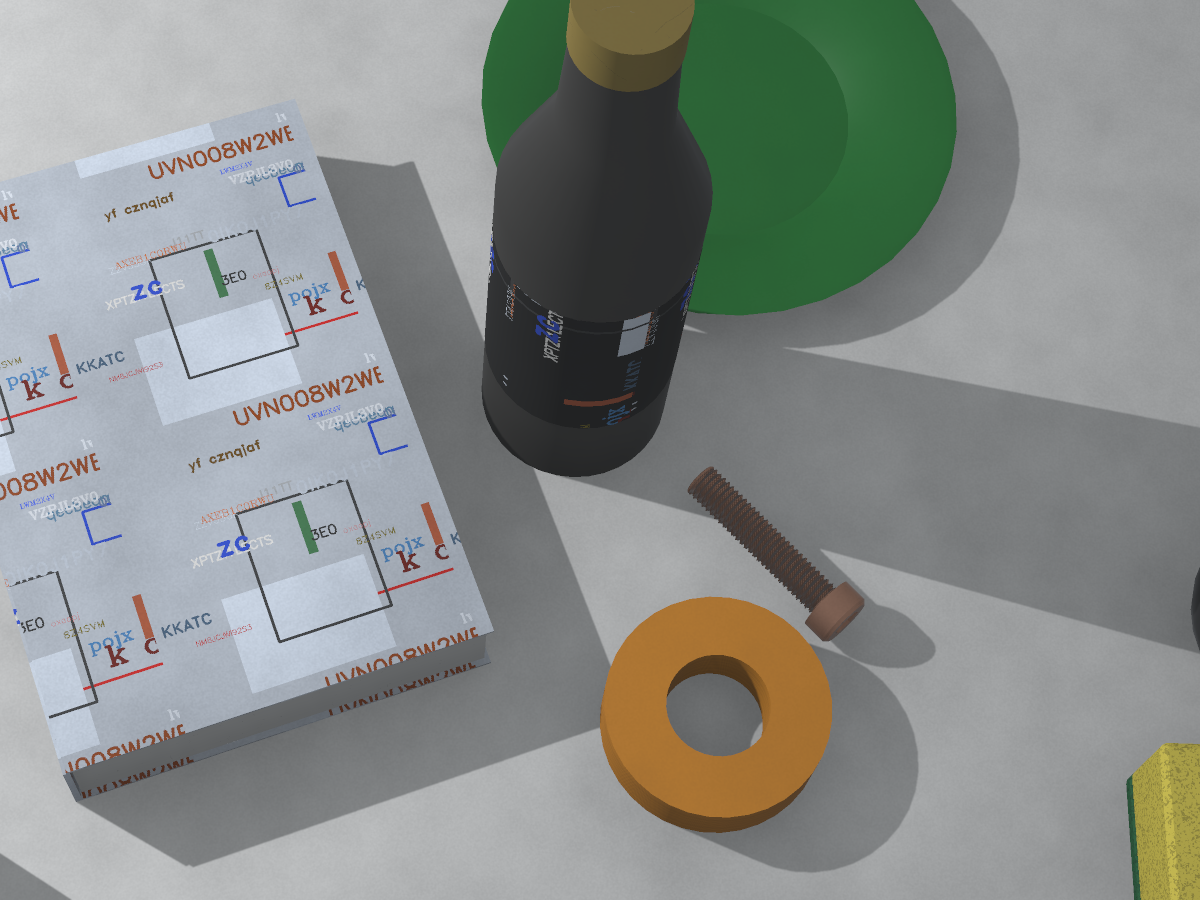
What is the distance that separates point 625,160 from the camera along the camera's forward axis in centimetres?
63.2

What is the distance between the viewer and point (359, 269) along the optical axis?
0.816 meters

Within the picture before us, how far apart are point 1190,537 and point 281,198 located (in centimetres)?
31.3

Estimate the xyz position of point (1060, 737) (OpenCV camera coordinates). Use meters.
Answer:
(0.144, 0.090, 0.771)

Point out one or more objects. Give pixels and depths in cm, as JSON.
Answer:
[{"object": "bottle", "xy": [595, 245], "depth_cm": 65.6}, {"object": "bolt", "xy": [778, 556], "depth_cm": 77.3}]

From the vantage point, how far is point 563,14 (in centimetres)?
84.7

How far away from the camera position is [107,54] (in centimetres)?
84.1

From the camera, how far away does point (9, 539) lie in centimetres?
73.8

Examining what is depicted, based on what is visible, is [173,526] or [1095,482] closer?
[173,526]

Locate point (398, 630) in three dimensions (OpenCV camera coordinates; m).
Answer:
(-0.060, 0.054, 0.736)

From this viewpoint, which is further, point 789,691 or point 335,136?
point 335,136

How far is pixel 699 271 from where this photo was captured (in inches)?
31.97

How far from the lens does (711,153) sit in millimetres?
838

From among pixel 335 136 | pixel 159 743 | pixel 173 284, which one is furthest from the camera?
pixel 335 136

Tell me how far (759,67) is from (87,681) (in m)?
0.315

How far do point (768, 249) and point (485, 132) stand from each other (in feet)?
0.346

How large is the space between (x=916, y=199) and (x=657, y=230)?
0.634 feet

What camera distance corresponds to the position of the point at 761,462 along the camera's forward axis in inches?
31.50
